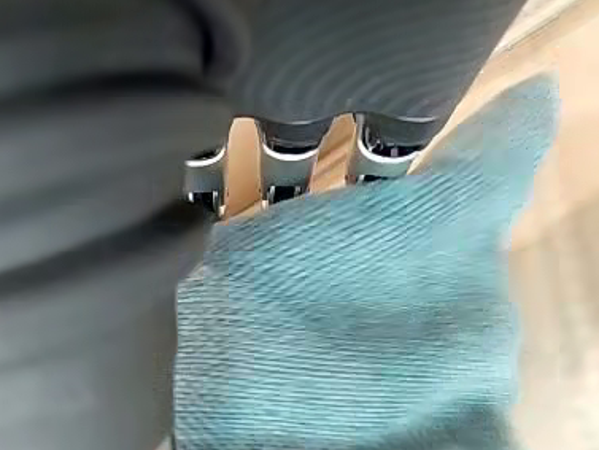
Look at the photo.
| distance between the teal cloth at <366, 404> and the surface at <372, 422> | 0.4 centimeters |
| distance the surface at <474, 50> to the surface at <482, 199> | 4.7 centimeters |
| the teal cloth at <366, 404> depth estimate | 9.5 centimeters |
| camera range to the surface at <183, 209> | 6.1 centimeters |
